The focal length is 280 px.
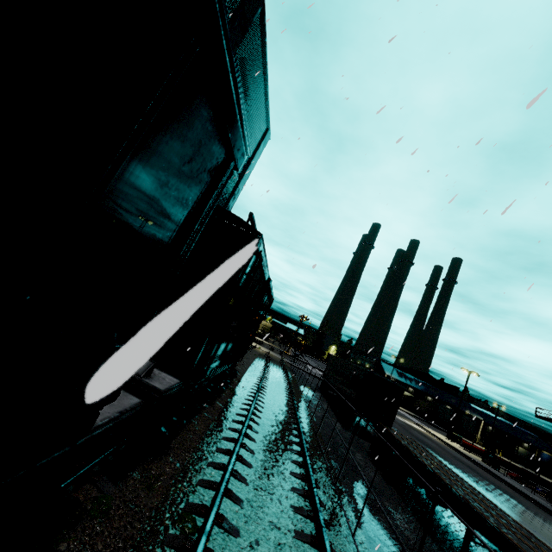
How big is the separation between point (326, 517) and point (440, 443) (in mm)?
34766

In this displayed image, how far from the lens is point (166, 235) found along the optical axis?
8.24ft

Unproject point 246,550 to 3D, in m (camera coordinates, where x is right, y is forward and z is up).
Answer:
(-0.46, 4.24, -4.22)

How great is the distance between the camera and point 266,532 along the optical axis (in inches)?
191

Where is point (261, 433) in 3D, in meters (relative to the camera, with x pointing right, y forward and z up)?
(-0.47, 9.11, -5.20)

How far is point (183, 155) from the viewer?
223cm

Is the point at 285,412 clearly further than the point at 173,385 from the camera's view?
Yes

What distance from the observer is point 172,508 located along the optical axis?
14.7 feet

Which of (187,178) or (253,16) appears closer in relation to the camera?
(187,178)

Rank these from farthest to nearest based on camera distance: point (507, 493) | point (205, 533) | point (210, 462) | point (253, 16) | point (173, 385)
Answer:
point (507, 493) > point (253, 16) > point (210, 462) > point (173, 385) > point (205, 533)

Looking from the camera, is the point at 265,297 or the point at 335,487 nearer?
the point at 335,487

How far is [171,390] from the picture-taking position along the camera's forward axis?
4.98 meters

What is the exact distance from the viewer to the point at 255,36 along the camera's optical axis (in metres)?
12.3

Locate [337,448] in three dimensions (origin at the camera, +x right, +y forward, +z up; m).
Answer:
(2.74, 12.25, -7.64)

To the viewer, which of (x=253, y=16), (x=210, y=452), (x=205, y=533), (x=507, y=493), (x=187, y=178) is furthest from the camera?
(x=507, y=493)

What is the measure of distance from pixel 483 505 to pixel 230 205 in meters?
17.5

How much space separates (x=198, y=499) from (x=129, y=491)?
1.20 metres

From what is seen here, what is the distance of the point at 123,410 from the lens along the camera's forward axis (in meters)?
3.41

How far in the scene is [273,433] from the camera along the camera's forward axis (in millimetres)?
9648

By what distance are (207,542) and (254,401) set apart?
7572 millimetres

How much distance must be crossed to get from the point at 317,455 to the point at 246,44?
16577 millimetres

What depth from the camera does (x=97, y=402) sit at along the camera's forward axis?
240 cm

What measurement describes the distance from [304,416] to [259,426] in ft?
16.7
